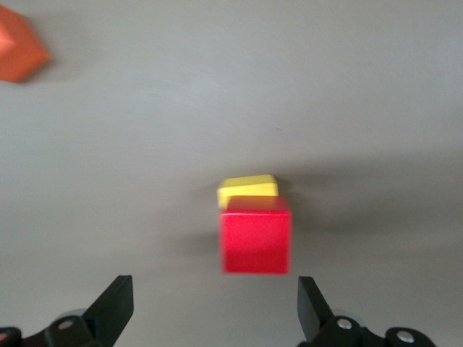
Input: Side of the yellow cube at <249, 189> with respect to the end effector: left or right? Tell me briefly.
Output: I'm going with right.
Input: Side of the red block at <255, 240> with respect to the end effector: left or right? Tell me briefly.
Output: I'm going with right.
Input: distance camera the yellow cube at <249, 189>
(in inches) Tell me briefly.
Output: The depth is 10.4 in.
Input: What is the vertical displacement of the yellow cube at <249, 189> from the gripper axis in the end effector's frame? (in inches) Tell me briefly.
Output: Moving 1.6 in up aligns it.
Input: camera to the red block at <255, 240> distance pls
(in inches) Tell me briefly.
Output: 8.4 in from the camera.
Input: How far up or down in the gripper frame must the TCP shift to be aligned with the red block at <255, 240>? (in inches) Tell me briefly.
Output: Roughly 0.4 in up.
